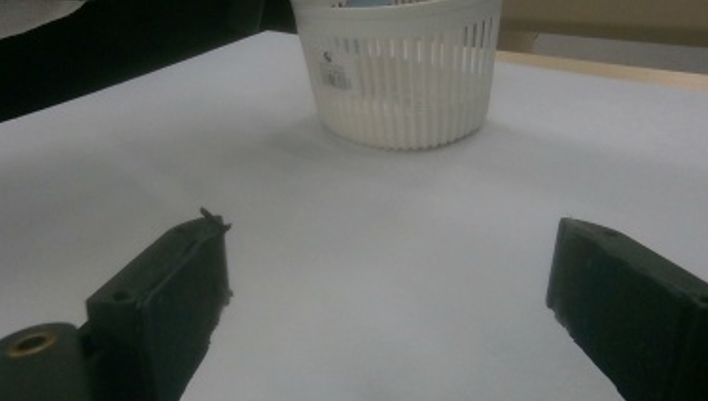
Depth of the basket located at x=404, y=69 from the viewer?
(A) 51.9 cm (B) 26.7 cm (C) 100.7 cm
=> B
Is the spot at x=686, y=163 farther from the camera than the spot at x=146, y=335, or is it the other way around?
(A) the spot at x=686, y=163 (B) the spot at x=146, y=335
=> A
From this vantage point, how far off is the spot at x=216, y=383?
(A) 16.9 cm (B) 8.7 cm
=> A
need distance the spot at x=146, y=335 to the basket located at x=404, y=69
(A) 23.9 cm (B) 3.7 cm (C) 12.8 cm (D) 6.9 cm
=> A
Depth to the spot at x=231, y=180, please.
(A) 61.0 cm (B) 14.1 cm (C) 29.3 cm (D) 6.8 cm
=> C
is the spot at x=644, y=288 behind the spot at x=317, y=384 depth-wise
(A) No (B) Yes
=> A
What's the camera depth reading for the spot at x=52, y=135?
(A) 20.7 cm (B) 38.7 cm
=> B
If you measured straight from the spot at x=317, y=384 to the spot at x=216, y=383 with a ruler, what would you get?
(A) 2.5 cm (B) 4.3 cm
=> B
